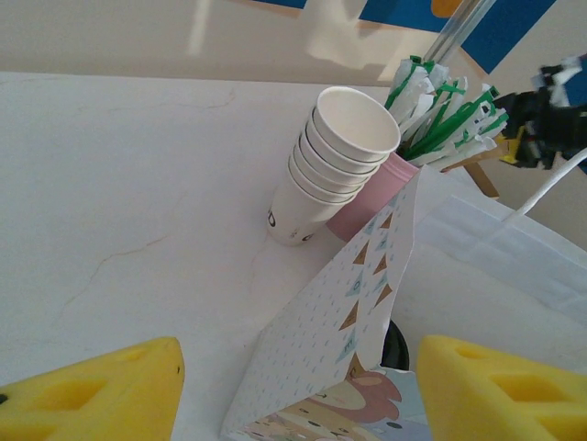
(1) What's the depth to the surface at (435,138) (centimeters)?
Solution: 39.2 cm, roughly.
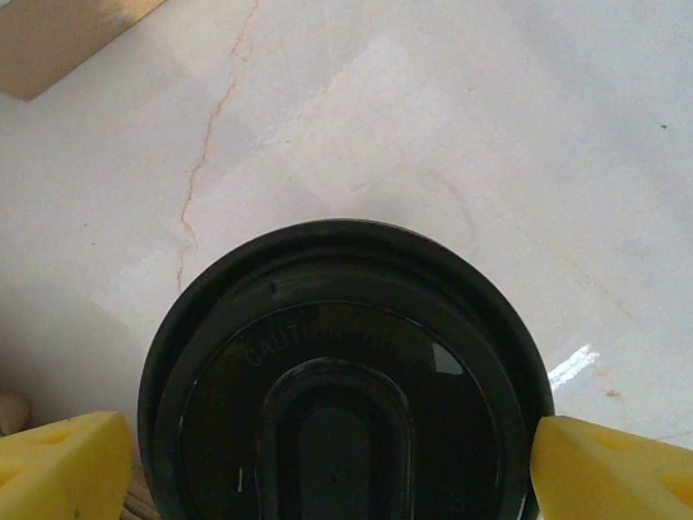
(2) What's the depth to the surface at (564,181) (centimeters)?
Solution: 20.5 cm, roughly.
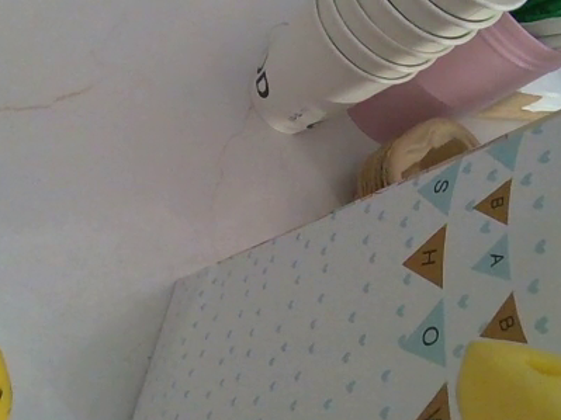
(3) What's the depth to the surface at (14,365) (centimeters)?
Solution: 28.8 cm, roughly.
